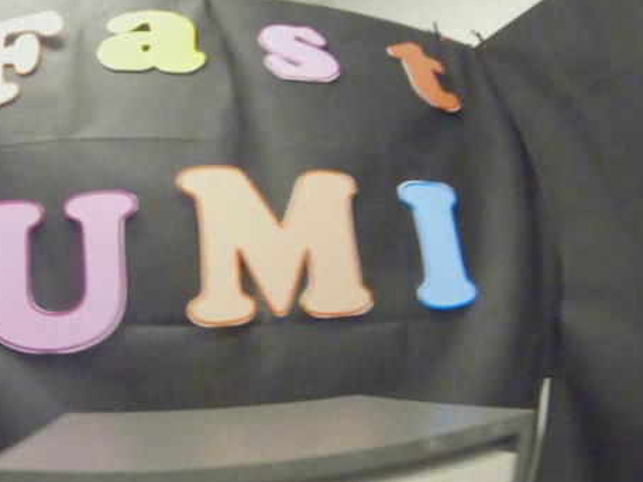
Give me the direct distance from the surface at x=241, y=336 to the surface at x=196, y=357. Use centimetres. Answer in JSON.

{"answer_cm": 5.6}

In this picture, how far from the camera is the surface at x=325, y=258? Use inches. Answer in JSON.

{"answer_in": 21.7}

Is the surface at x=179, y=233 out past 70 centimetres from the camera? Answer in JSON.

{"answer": false}

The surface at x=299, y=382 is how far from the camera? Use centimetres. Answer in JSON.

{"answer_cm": 49.0}

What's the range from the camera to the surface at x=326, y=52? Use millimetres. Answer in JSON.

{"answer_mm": 660}

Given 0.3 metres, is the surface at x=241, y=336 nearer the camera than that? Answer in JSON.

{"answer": false}

